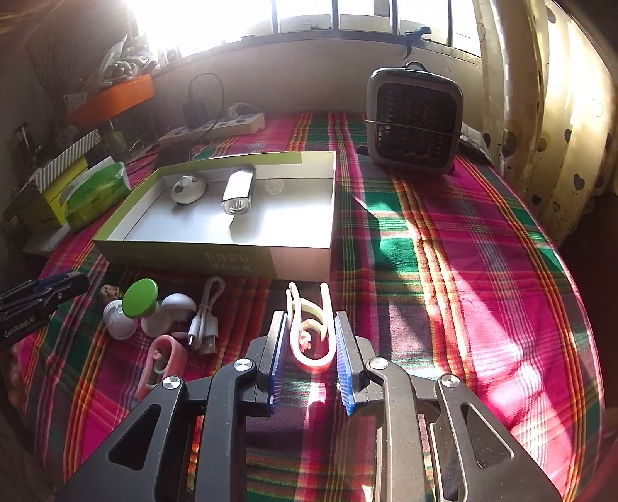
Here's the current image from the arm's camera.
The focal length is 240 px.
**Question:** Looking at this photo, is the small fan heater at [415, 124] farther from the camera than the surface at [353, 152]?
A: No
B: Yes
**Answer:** A: No

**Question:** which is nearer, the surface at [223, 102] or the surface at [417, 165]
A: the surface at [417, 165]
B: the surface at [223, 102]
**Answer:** A: the surface at [417, 165]

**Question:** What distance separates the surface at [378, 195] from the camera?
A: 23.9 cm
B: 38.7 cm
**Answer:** A: 23.9 cm

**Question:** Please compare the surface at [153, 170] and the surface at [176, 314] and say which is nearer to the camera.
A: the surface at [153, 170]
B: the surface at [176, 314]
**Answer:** B: the surface at [176, 314]

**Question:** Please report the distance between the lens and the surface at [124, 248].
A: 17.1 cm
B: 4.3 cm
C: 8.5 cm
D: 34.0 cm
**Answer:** A: 17.1 cm

